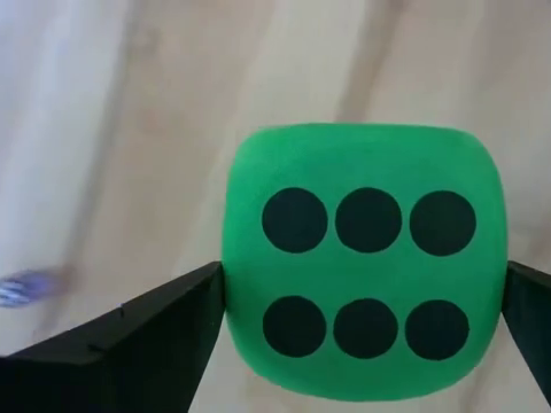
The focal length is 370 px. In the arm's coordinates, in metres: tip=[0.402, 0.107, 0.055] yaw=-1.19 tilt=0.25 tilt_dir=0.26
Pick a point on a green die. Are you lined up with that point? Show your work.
Green die: pixel (364, 231)
Going straight down, the gripper lands at: (364, 274)
Gap right in the picture ≈ -0.001 m
Gap up in the picture ≈ 0.016 m
Picture right, in the arm's axes = (cos(yaw), sin(yaw)) = (cos(-1.19), sin(-1.19)) = (0.372, -0.928)
Picture up, in the arm's axes = (-sin(yaw), cos(yaw)) = (0.928, 0.372)
Move = gap right × picture right + gap up × picture up = -0.001 × (0.372, -0.928) + 0.016 × (0.928, 0.372) = (0.014, 0.007) m
New position = tip + move = (0.402, 0.107) + (0.014, 0.007) = (0.416, 0.114) m
Distance to move = √(0.014² + 0.007²) = 0.016 m
Lined up (within 0.02 m)? 0.016 < 0.02, so yes
